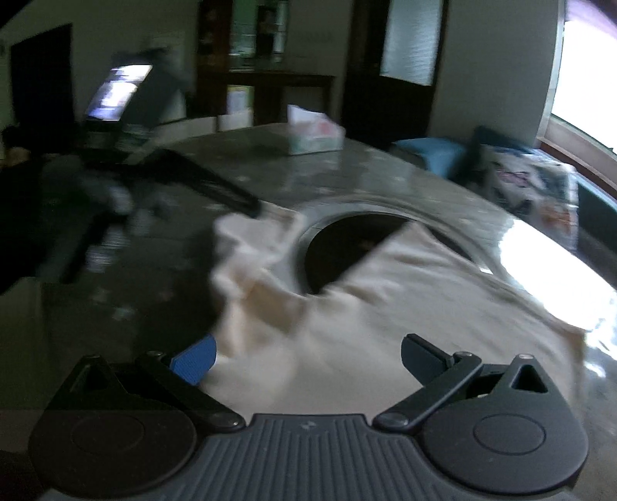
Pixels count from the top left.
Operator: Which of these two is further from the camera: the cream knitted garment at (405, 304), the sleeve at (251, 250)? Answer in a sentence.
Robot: Depth comparison of the cream knitted garment at (405, 304) and the sleeve at (251, 250): the farther is the sleeve.
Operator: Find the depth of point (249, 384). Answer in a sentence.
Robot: As far as I can tell, point (249, 384) is 6.6 inches from the camera.
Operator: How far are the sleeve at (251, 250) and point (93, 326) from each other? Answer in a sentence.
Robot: A string stretched from the sleeve at (251, 250) to point (93, 326) would measure 7.1 inches.
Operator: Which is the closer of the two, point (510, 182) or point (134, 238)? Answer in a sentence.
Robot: Of point (510, 182) and point (134, 238), the camera is closer to point (134, 238).
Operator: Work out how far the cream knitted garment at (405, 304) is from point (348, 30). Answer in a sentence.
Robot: The distance from the cream knitted garment at (405, 304) to point (348, 30) is 101.6 inches.
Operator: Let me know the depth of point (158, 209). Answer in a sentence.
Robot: The estimated depth of point (158, 209) from the camera is 9.2 inches.
